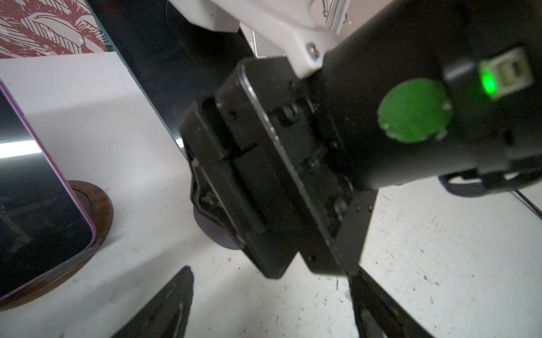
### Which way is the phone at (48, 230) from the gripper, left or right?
Left

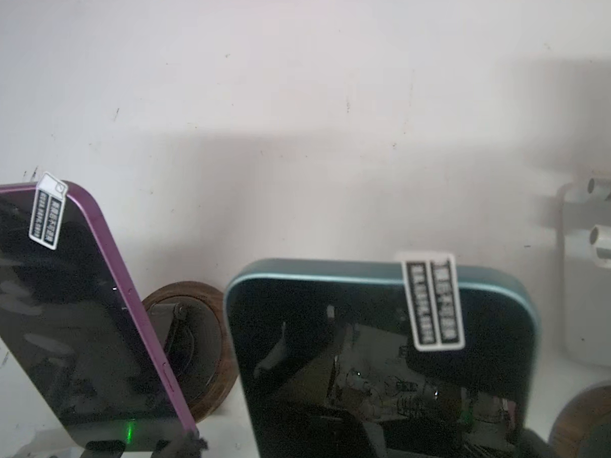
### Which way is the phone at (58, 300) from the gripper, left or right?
Left

